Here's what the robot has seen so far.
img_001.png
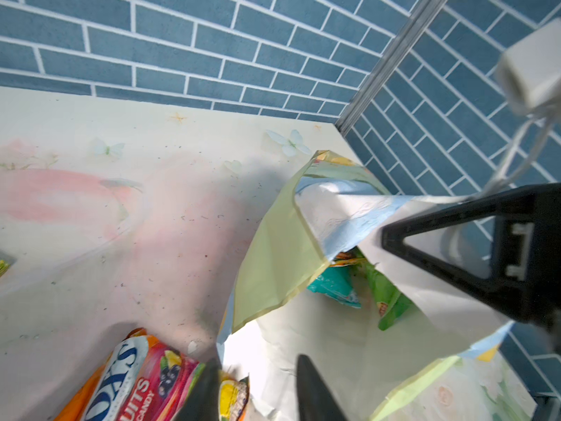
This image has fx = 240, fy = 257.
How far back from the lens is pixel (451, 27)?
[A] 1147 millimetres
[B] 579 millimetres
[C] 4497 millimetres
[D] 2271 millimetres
[B]
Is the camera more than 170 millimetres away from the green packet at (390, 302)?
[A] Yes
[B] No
[A]
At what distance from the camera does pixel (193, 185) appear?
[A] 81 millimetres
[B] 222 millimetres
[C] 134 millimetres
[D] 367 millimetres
[D]
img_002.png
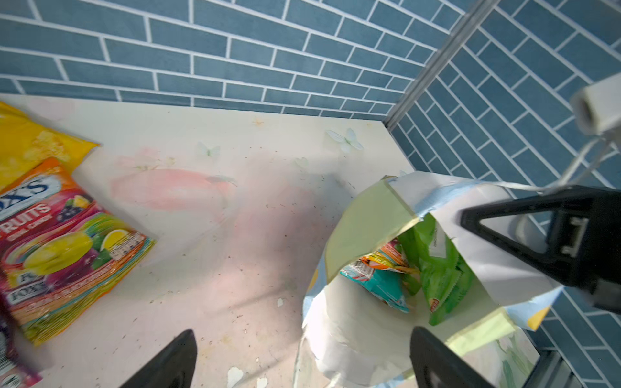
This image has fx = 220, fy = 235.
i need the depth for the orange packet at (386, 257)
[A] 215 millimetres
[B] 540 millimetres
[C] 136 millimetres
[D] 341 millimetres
[D]
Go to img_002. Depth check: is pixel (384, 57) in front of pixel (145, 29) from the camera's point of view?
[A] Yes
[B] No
[B]
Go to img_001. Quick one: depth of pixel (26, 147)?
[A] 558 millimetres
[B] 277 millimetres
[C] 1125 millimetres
[B]
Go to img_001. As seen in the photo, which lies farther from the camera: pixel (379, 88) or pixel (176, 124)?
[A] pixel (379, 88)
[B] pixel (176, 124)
[A]
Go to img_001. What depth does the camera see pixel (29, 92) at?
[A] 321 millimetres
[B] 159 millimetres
[A]
